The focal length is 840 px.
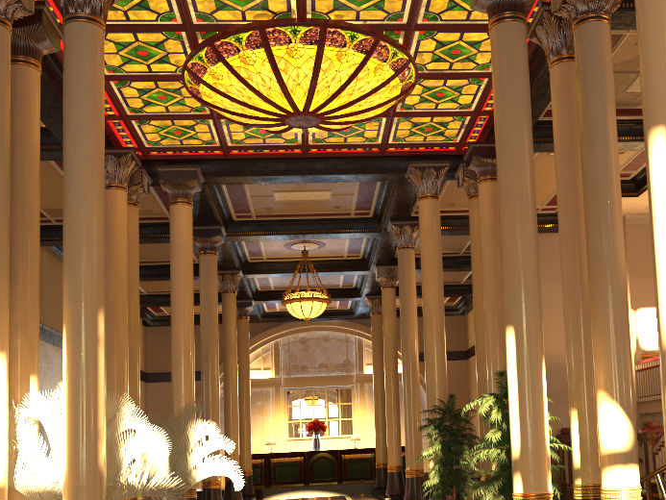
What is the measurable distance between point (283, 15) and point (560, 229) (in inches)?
153

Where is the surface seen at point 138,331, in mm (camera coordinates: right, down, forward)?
(-2970, 1273, 13140)

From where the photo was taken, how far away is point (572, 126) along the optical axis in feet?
28.9

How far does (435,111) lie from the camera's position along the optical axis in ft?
40.6

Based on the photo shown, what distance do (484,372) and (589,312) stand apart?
4.80 metres

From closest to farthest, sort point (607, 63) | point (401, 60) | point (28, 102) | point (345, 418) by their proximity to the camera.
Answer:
point (607, 63)
point (28, 102)
point (401, 60)
point (345, 418)

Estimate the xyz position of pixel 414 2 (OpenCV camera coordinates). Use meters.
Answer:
(0.87, -2.64, 9.43)

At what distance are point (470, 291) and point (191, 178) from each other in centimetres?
1365

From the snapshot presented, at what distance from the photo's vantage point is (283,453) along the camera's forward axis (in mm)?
25478

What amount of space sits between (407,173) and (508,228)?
20.8 feet

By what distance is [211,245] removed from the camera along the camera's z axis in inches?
664

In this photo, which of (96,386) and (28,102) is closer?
(96,386)

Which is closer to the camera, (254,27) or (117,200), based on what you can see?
(254,27)

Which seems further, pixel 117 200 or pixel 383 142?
pixel 383 142

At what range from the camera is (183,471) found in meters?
12.2

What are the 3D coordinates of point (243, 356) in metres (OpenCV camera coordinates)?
(-2.55, 3.11, 24.48)

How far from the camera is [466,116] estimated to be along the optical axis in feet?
41.4

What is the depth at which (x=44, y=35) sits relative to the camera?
8922mm

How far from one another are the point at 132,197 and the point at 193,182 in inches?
38.6

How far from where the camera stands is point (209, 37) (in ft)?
33.3

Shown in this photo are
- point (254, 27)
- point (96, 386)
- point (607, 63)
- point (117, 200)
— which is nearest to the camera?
point (96, 386)

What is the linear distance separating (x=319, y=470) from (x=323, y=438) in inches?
123

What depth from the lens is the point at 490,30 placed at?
828cm
